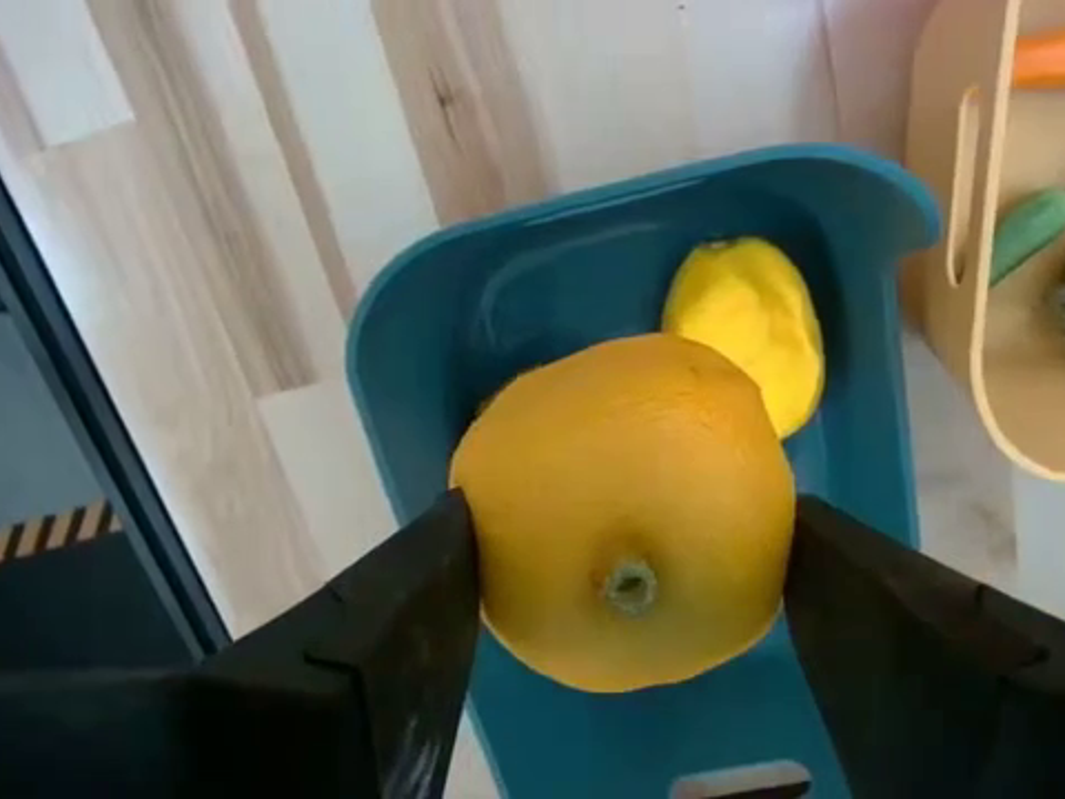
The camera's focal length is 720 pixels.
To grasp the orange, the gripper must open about 0.042 meters.
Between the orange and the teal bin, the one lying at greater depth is the teal bin.
